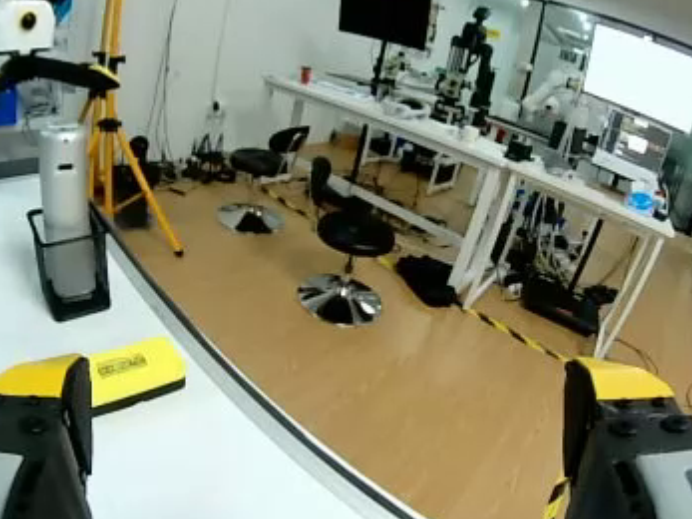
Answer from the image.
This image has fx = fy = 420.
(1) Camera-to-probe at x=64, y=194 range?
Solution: approximately 0.34m
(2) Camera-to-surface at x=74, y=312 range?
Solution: approximately 0.38m
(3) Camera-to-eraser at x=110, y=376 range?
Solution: approximately 0.31m
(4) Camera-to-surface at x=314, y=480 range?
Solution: approximately 0.31m
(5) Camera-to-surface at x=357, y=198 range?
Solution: approximately 2.62m
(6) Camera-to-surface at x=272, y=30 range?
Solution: approximately 2.88m
